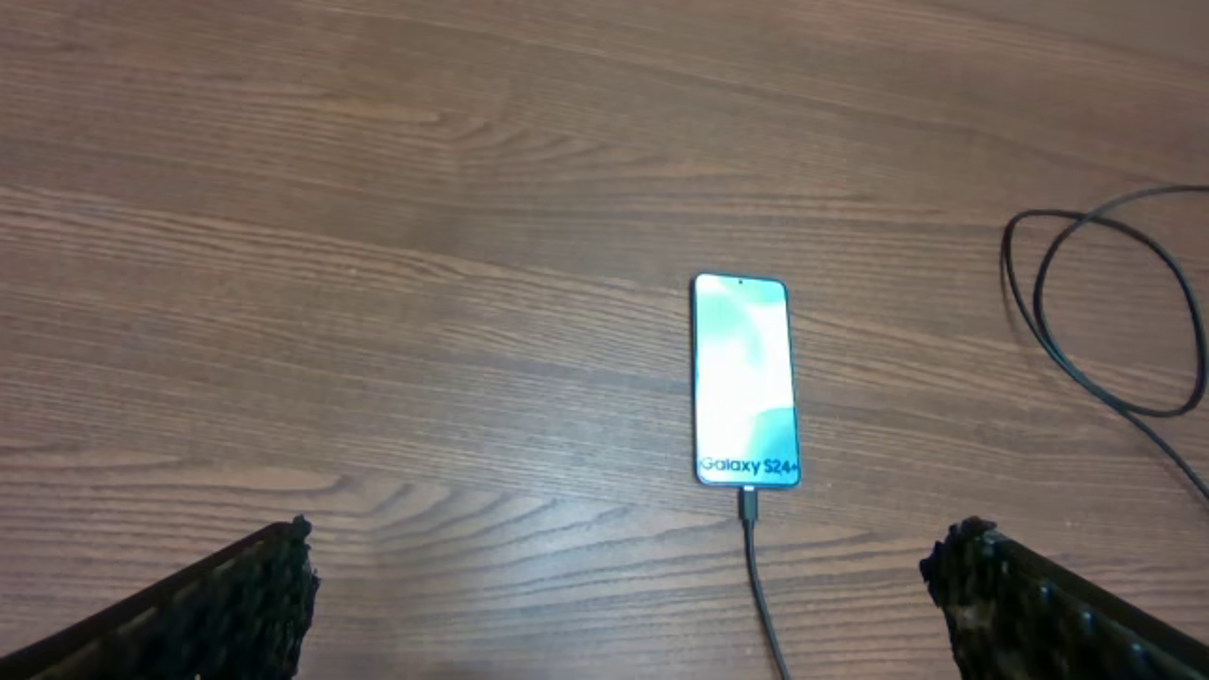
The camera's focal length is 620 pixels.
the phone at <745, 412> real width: 7.5 centimetres
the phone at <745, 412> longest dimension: 15.9 centimetres
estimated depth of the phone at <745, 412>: 44.1 centimetres
